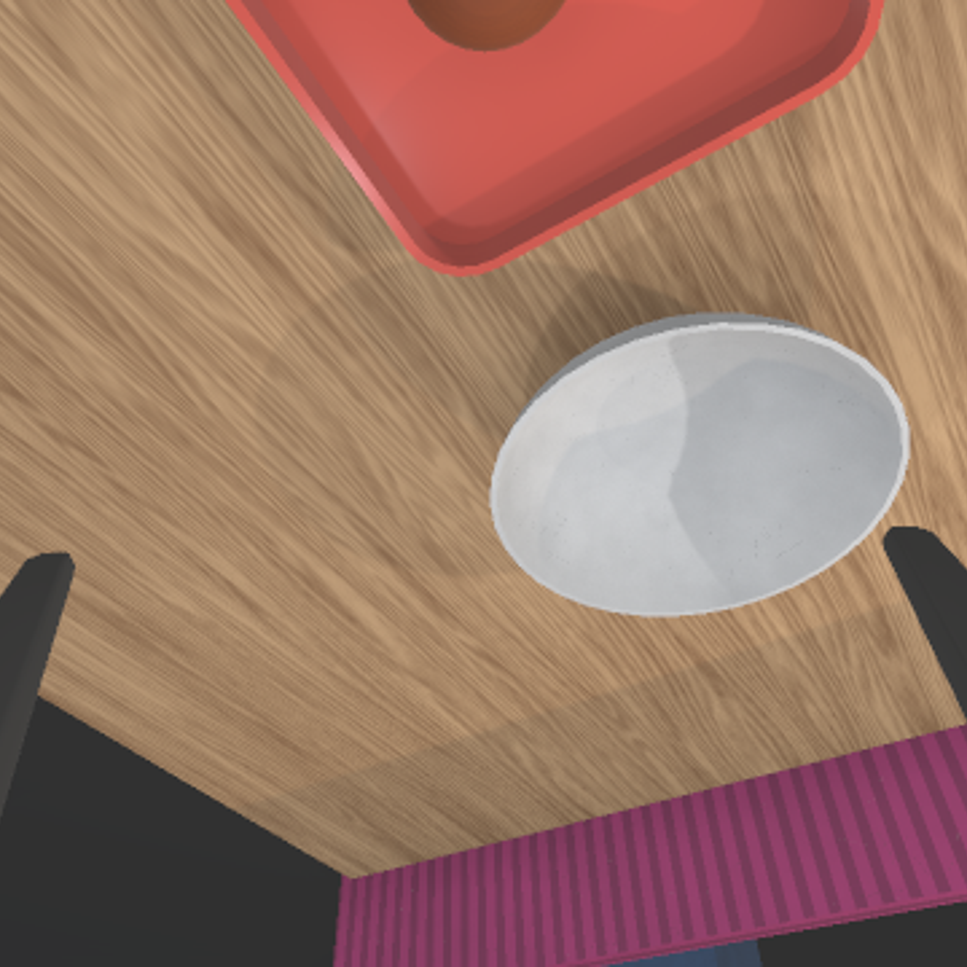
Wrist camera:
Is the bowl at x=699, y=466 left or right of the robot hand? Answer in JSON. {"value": "right"}
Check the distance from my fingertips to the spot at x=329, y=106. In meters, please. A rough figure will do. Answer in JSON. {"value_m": 0.26}
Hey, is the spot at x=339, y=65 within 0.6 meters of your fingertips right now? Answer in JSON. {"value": true}
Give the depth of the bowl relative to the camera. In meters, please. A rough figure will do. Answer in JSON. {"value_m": 0.45}
